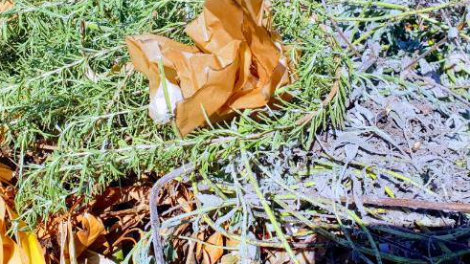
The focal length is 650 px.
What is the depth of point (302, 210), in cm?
67.2
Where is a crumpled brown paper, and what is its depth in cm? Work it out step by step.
Location: (216, 59)
Opposite edges: (149, 105), (270, 25)
Apparent size = sqrt((270 - 149)^2 + (105 - 25)^2) = 145 px
Physical size: about 15.0 cm
Depth = focal length * physical size / apparent size = 650 * 15.0 / 145 = 67.2 cm
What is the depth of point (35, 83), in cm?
72.2
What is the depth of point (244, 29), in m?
0.672
